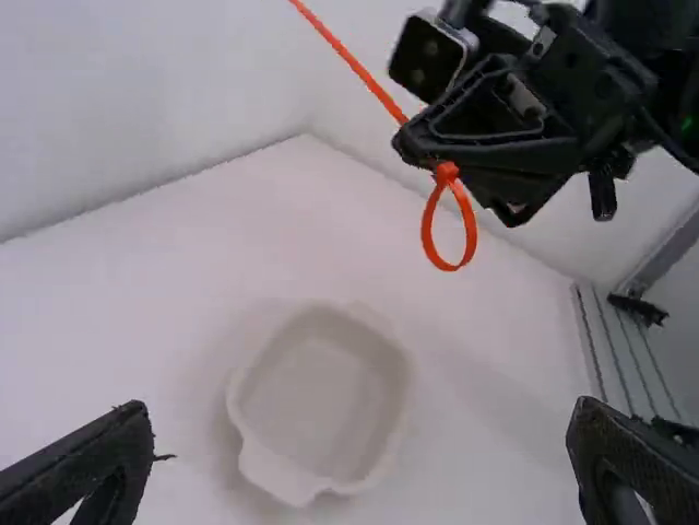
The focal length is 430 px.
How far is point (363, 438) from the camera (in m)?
0.39
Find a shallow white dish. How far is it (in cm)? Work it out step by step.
Position in the image: (317, 405)
Edge pixels: (242, 367), (397, 445)
Size in the image = √((397 - 242)² + (445 - 367)²) = 174 px
Actual size ≈ 14.6 cm
Depth = focal length · actual size / size in the image = 430 · 14.6 / 174 = 36.1 cm
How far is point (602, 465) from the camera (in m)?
0.08
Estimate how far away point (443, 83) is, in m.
0.26
